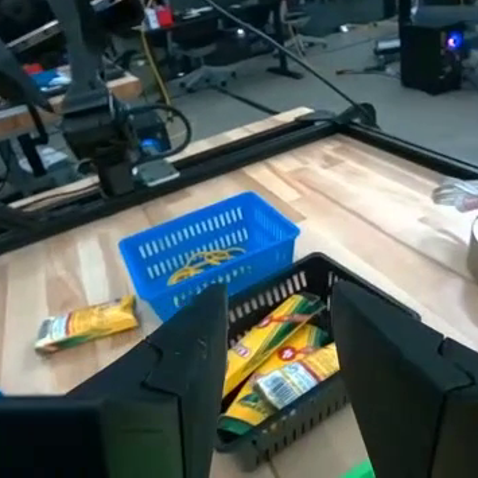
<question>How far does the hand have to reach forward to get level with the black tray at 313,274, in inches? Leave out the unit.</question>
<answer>9.3</answer>
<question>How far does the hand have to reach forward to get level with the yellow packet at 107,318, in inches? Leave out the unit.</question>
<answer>10.1</answer>
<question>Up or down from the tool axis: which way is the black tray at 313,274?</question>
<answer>down</answer>
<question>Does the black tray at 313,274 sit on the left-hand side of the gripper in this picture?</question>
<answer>No.</answer>
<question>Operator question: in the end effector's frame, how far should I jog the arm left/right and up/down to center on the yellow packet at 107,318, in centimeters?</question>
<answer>left by 13.9, then down by 16.0</answer>
